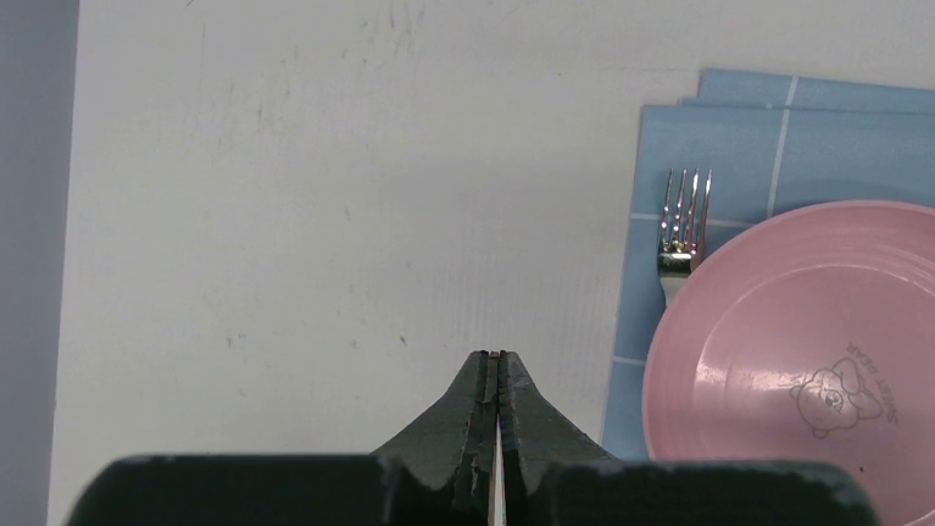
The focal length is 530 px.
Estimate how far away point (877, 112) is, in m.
0.266
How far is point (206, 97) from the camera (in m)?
0.372
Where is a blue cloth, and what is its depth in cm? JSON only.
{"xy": [803, 140], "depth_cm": 27.4}
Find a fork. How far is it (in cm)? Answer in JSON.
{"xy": [682, 228], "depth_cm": 29.2}
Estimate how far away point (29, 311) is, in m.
0.428
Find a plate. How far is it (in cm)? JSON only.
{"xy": [833, 350], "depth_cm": 26.9}
